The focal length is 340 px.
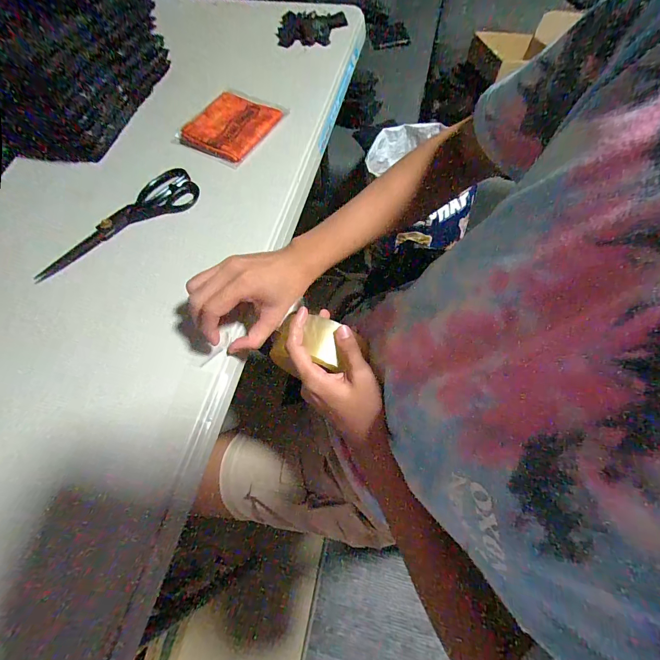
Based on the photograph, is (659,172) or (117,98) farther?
(117,98)

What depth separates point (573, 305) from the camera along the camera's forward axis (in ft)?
0.581

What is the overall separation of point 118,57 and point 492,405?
726 mm

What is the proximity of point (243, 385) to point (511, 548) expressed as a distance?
407 mm

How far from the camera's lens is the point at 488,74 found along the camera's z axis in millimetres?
930

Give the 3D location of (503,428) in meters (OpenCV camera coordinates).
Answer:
(0.104, 0.059, 0.204)

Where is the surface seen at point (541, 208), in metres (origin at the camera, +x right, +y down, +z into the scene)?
(0.125, -0.071, 0.200)

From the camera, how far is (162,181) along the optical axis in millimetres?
489

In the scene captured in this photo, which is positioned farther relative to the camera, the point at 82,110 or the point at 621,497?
the point at 82,110

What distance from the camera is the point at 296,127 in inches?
21.25

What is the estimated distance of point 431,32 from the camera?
2.559 feet

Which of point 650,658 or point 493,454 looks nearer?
point 650,658

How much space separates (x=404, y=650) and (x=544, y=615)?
35.34 inches

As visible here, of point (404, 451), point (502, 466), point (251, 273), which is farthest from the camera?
point (251, 273)

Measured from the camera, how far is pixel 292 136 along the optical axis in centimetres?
53.4

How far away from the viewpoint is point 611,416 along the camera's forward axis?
159 millimetres

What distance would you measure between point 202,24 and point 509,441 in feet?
2.838

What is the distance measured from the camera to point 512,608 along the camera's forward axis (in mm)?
205

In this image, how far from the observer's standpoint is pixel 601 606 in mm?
155

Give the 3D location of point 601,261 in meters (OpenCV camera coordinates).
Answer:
(0.135, -0.034, 0.168)

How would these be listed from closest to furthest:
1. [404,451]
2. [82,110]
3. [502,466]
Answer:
[502,466], [404,451], [82,110]

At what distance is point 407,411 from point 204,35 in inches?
31.45

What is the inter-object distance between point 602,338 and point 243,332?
1.084 feet
